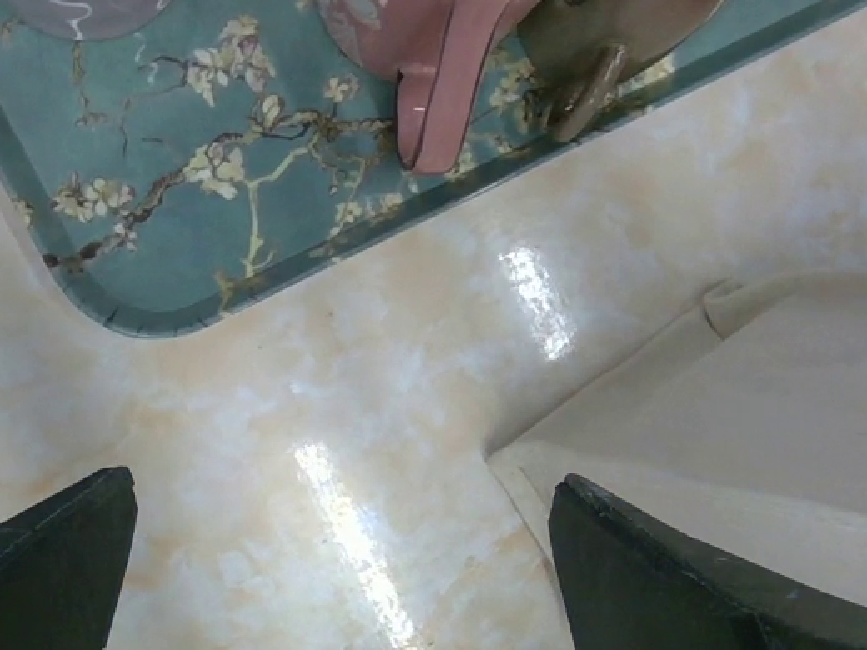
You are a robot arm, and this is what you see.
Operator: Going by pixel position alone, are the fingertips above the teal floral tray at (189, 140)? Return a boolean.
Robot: false
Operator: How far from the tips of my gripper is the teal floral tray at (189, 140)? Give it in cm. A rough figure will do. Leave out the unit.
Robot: 21
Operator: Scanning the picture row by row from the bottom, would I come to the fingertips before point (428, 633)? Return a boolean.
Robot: false
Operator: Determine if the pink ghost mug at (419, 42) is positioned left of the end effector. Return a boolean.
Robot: false
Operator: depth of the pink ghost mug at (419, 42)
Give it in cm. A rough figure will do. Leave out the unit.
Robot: 26
